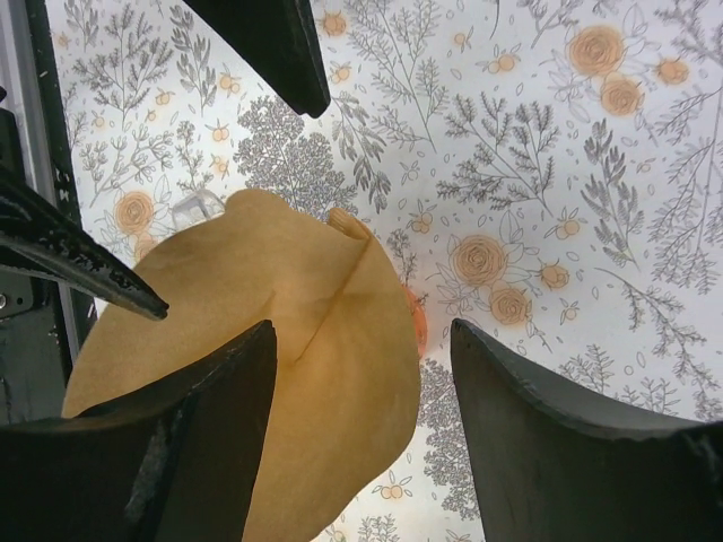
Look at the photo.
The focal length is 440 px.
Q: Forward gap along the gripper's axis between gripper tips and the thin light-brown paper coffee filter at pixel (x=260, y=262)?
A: roughly 9 millimetres
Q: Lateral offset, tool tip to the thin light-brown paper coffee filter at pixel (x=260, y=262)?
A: left: 30 millimetres
